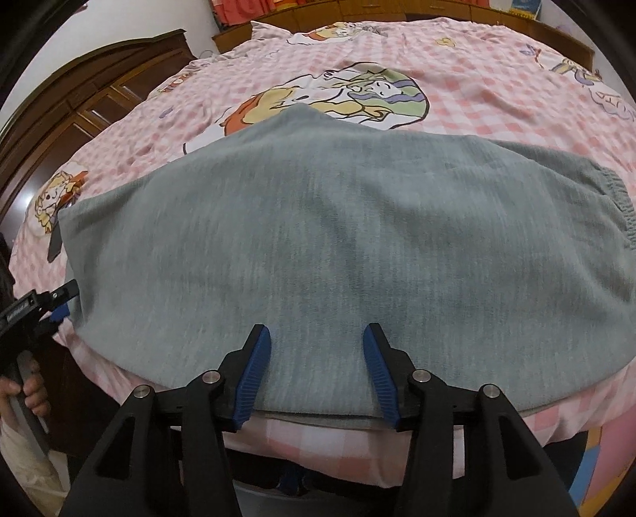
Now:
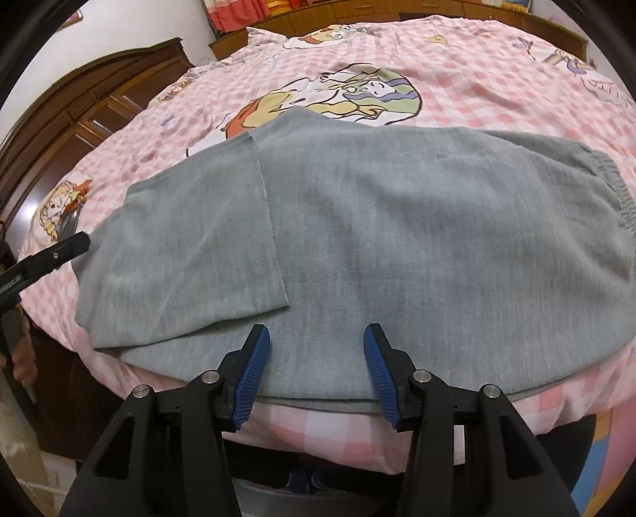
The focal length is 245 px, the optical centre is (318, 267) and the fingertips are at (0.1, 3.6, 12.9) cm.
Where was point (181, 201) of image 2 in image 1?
[175, 200]
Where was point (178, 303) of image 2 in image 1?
[174, 306]
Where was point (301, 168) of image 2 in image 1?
[304, 172]
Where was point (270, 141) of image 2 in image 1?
[271, 140]
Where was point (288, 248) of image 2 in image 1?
[288, 258]
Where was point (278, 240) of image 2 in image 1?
[277, 249]
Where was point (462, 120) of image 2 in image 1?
[470, 126]
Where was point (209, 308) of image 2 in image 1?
[206, 314]
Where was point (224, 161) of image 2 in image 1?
[221, 160]
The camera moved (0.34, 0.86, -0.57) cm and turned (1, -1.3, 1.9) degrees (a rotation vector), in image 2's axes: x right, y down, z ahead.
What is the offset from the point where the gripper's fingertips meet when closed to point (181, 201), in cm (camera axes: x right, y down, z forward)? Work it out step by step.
Same point in image 1: (175, 200)
Lens distortion: too large to triangulate
Depth ≈ 17.2 cm
Right of the camera ≈ -11.2 cm
Down from the camera ≈ -5.4 cm
Offset = (right, down, depth) − fingertips = (-11.2, -5.4, 17.2) − (0.1, 3.6, 12.9) = (-11.3, -9.0, 4.3) cm
Between the fingers? no
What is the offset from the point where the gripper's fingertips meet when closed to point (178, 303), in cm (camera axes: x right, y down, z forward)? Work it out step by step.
Same point in image 1: (174, 306)
Lens distortion: too large to triangulate
Depth ≈ 14.2 cm
Right of the camera ≈ -9.3 cm
Down from the camera ≈ 2.4 cm
Offset = (right, down, depth) − fingertips = (-9.3, 2.4, 14.2) − (0.1, 3.6, 12.9) = (-9.4, -1.2, 1.3) cm
Between the fingers? no
